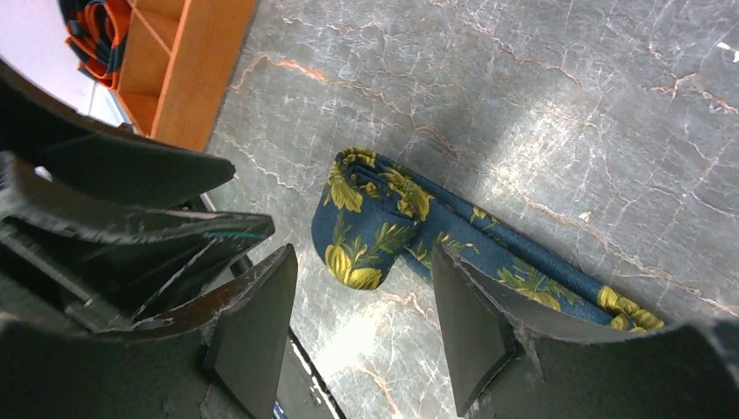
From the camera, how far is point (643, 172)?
6.0 in.
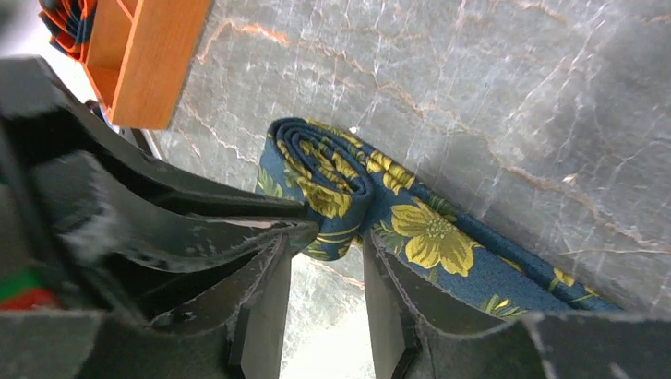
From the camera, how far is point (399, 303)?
3.3 in.
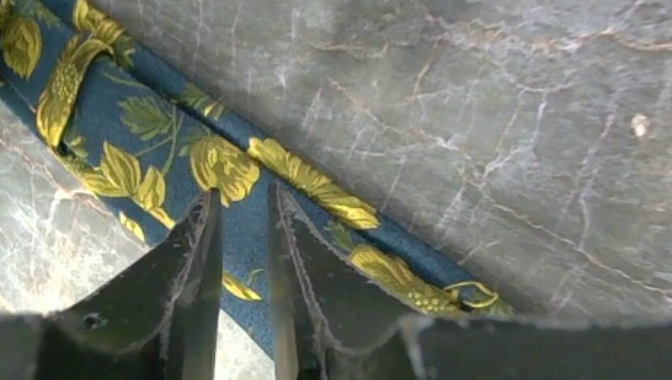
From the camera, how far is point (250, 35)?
7.3 in.
